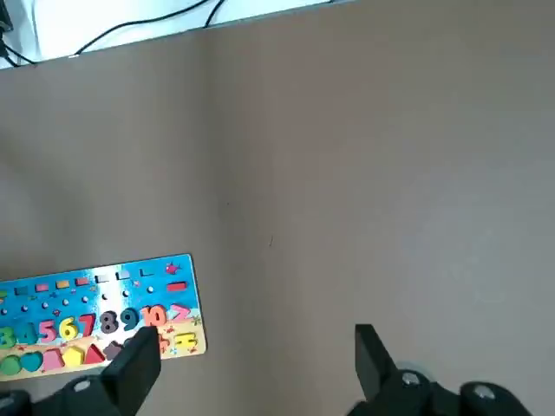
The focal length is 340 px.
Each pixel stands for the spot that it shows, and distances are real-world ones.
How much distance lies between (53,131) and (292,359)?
0.585 m

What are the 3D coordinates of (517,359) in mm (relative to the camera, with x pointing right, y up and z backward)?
(403, -253, -563)

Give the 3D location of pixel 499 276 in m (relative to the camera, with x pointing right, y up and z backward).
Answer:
(0.371, -0.112, -0.561)

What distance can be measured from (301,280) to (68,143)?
0.478 meters

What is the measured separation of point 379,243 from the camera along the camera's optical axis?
22.45 inches

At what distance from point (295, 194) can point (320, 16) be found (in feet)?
0.993

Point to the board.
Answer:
[94,290]

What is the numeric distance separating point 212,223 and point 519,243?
0.518 meters

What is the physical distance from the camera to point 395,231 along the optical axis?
0.568m

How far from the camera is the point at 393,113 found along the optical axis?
22.10 inches

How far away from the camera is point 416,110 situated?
1.834 feet

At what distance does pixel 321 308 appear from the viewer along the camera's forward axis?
579mm

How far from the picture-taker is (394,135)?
56.2cm

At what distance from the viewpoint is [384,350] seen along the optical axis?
0.370ft

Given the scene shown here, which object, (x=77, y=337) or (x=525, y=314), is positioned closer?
(x=525, y=314)

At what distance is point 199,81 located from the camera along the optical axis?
57.7 centimetres

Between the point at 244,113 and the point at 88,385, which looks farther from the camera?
the point at 244,113

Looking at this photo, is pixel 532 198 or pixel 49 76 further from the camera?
pixel 49 76
